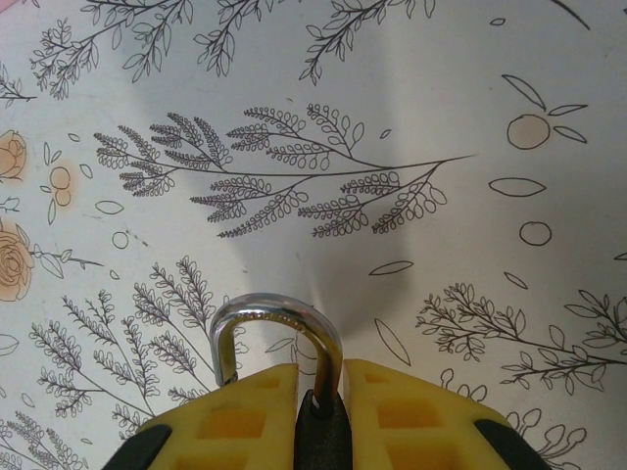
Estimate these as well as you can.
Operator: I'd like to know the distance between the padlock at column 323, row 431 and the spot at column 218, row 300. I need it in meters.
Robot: around 0.050 m
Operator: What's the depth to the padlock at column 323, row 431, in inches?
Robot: around 3.1 in
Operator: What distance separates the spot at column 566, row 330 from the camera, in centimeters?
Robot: around 8.4 cm
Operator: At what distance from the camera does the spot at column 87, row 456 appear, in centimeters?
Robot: around 13.1 cm
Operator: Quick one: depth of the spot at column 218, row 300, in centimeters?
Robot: around 11.1 cm
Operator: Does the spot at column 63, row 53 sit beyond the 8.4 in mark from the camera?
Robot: no
